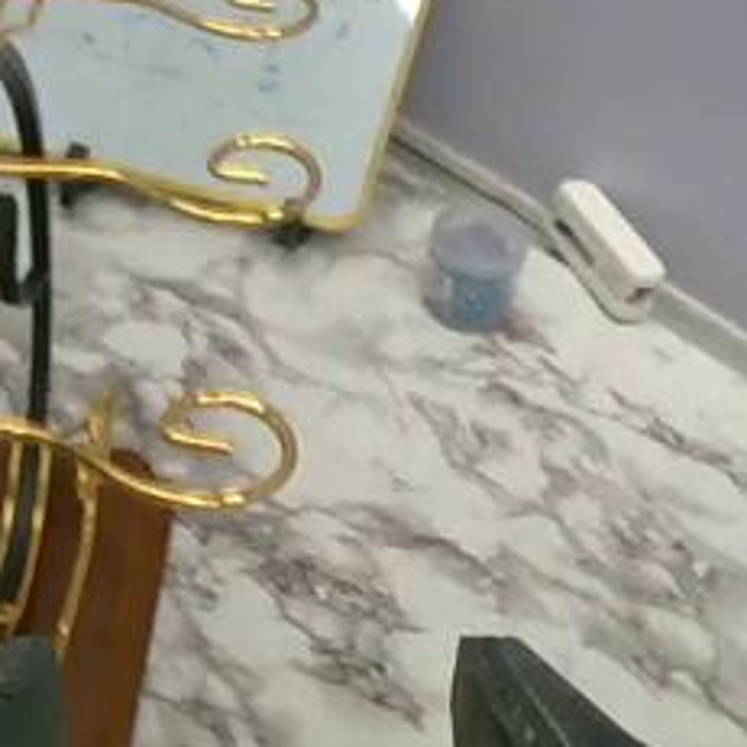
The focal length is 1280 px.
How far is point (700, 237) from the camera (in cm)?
79.7
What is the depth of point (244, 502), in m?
0.678
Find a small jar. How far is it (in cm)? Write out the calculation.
Pixel: (480, 244)
Edge pixels: (458, 326), (488, 204)
Size in the image = sqrt((488 - 458)^2 + (326 - 204)^2) = 126 px
Physical size ≈ 7.9 cm
Distance = focal length * physical size / size in the image = 1280 * 7.9 / 126 = 80.3 cm
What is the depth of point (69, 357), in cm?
74.8
